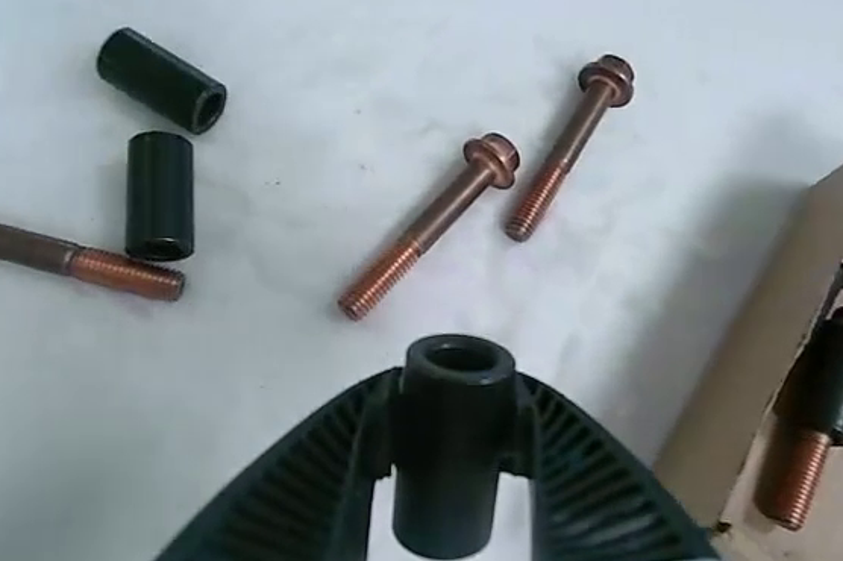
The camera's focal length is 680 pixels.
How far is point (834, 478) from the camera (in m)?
0.224
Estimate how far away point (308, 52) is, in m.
0.234
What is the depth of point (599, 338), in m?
0.227
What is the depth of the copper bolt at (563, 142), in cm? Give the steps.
Actual size ≈ 7.1 cm
Endpoints: (509, 216), (623, 60)
Size in pixels = √((623 - 509)² + (216 - 60)²) = 193 px
Distance = focal length × actual size / size in pixels = 680 × 7.1 / 193 = 25.0 cm
